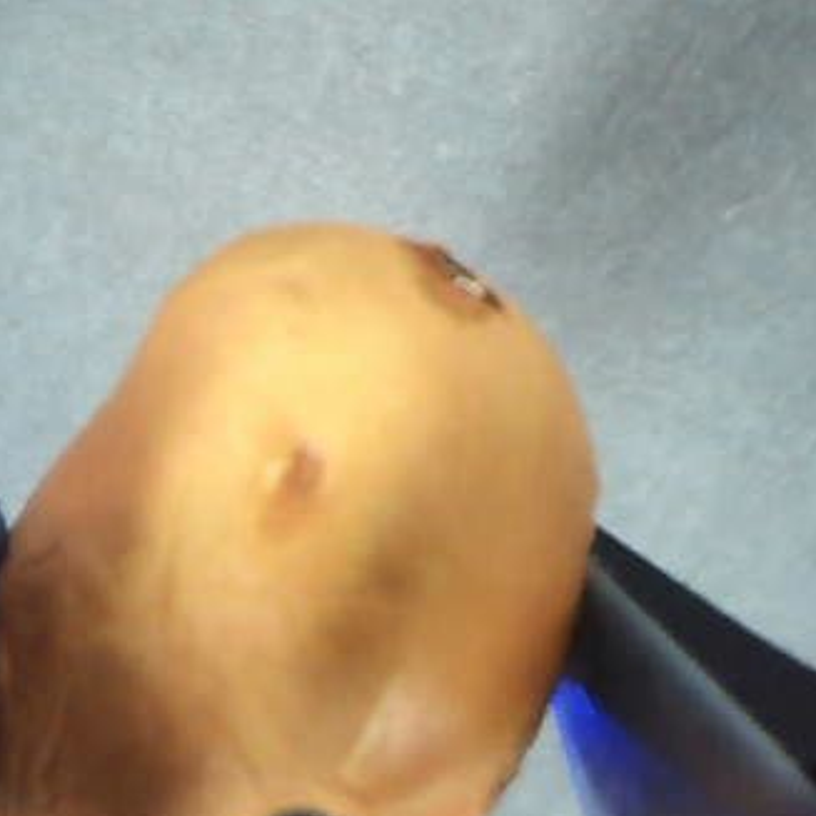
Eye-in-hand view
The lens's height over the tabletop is 0.342 m.
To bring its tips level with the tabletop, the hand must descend 0.211 m.
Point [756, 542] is 0.000 m above the tabletop.
